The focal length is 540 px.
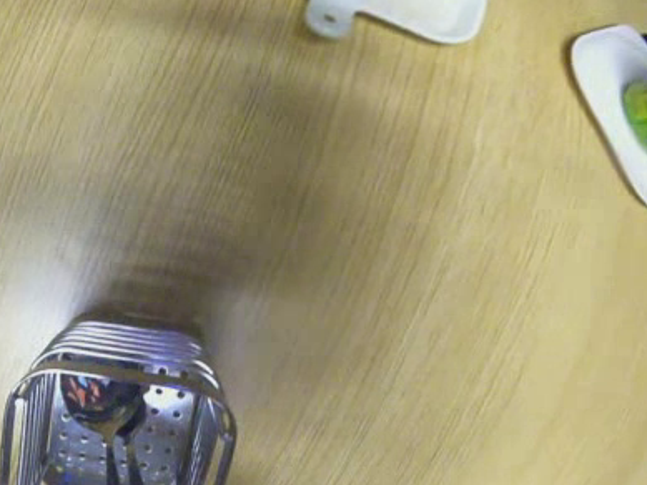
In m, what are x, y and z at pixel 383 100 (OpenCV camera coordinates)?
(0.036, -0.082, 0.269)

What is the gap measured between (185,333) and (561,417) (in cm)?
23.7

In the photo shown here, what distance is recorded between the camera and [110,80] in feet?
0.78

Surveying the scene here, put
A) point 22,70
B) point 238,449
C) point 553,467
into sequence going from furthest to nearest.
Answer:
point 553,467, point 238,449, point 22,70

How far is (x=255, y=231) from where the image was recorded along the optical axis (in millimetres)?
254

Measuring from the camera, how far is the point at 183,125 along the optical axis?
0.805 feet

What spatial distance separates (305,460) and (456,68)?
0.834 ft

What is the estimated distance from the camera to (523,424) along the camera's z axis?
29.8cm

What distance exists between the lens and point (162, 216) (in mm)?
244

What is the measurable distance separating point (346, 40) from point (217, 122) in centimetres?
8.7

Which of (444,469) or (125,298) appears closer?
(125,298)

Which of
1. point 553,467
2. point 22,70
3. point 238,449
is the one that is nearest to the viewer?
point 22,70

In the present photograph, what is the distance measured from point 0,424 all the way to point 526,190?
1.046 ft

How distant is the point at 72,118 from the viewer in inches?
9.17

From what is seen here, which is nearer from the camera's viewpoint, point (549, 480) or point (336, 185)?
point (336, 185)

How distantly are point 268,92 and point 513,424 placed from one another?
24.0 centimetres

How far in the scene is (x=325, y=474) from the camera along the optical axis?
0.27 meters

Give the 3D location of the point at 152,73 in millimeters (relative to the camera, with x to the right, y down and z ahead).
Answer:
(-71, -95, 242)

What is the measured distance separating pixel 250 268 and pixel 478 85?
175 mm

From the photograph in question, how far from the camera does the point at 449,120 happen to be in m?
0.28

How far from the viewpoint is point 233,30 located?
0.25 meters

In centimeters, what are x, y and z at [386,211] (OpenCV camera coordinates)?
(3.2, -1.8, 26.9)
